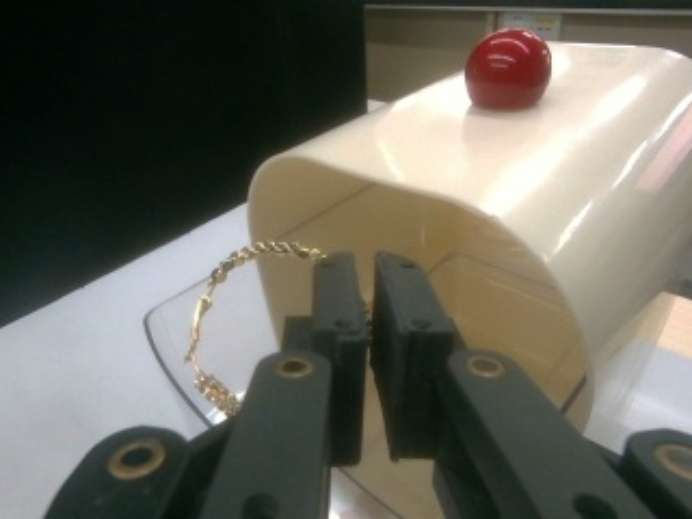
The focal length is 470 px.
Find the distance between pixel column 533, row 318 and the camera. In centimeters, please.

30.0 centimeters

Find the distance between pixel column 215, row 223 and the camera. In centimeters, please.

53.8 centimeters

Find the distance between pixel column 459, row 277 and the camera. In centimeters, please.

31.9 centimeters

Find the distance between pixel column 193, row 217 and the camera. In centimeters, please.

118.3 centimeters

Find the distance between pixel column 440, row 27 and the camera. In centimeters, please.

163.0 centimeters

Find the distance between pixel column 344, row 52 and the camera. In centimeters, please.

131.2 centimeters

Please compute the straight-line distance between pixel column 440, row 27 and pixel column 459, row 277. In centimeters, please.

156.2 centimeters

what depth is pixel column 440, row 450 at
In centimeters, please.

7.5 centimeters

